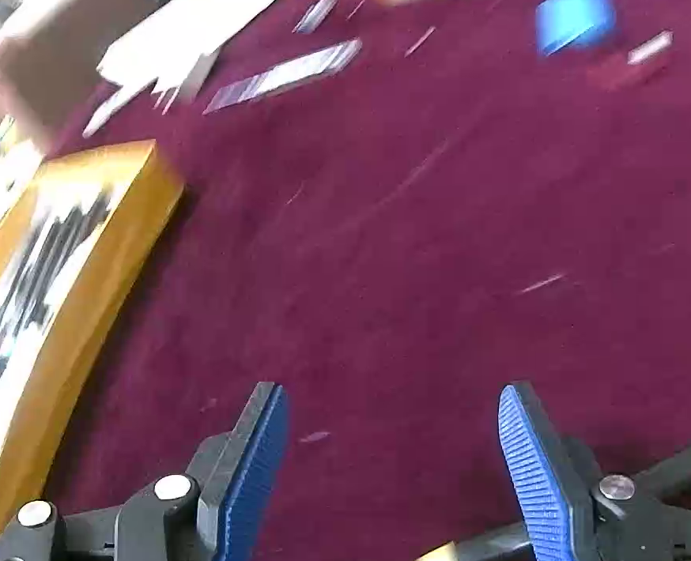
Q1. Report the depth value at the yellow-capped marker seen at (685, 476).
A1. 0.12 m

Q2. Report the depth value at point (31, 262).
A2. 0.38 m

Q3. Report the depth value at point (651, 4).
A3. 0.25 m

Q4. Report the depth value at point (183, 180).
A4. 0.35 m

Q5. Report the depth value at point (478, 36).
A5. 0.30 m

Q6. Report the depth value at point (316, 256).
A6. 0.25 m

